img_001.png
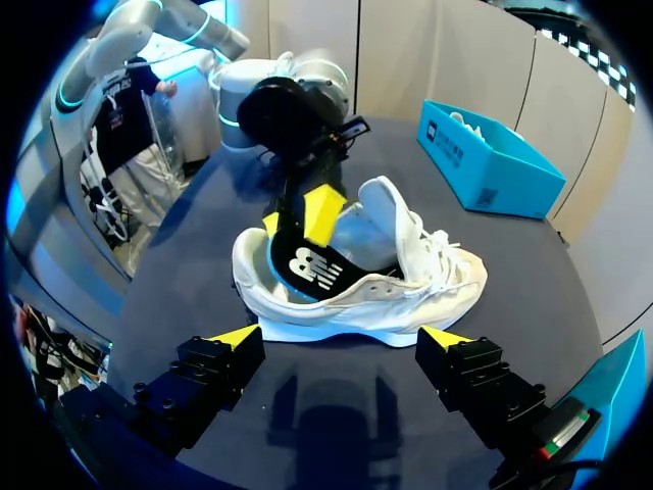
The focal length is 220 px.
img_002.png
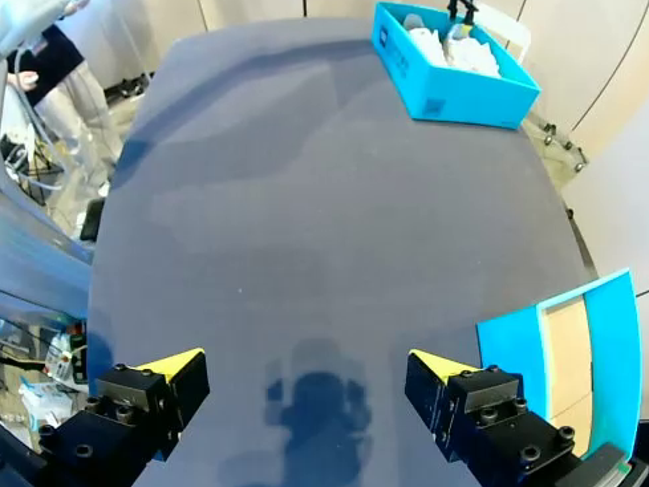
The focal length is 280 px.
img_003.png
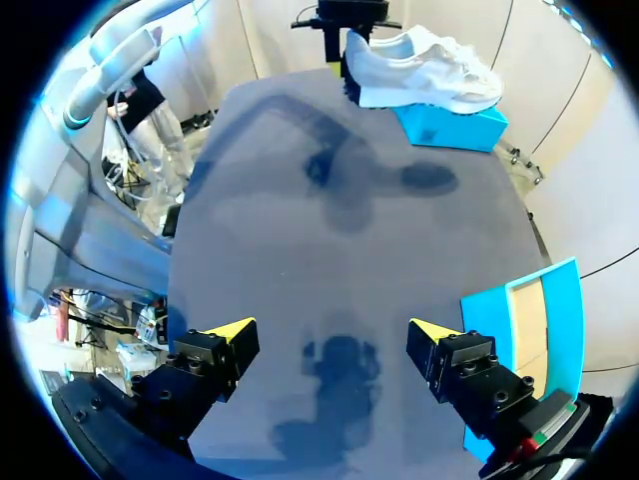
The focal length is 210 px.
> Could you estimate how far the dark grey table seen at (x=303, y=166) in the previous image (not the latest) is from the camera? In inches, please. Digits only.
18.3
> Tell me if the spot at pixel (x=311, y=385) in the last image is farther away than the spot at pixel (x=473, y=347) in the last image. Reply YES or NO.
YES
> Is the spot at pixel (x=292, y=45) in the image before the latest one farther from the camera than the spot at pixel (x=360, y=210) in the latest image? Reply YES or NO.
YES
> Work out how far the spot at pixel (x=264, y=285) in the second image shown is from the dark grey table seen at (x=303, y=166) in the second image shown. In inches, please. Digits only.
8.4
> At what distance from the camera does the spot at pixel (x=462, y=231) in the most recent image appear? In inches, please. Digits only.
16.0
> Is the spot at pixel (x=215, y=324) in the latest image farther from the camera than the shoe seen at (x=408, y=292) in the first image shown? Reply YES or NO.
YES
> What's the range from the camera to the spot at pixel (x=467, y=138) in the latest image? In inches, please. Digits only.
17.9
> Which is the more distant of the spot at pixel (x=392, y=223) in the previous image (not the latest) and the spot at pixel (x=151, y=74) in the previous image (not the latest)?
spot at pixel (x=151, y=74) in the previous image (not the latest)
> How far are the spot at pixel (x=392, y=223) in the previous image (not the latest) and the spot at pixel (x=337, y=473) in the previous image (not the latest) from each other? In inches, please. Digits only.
14.9
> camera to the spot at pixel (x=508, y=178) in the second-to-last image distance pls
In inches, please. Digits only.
18.7
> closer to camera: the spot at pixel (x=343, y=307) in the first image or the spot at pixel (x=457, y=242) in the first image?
spot at pixel (x=343, y=307) in the first image
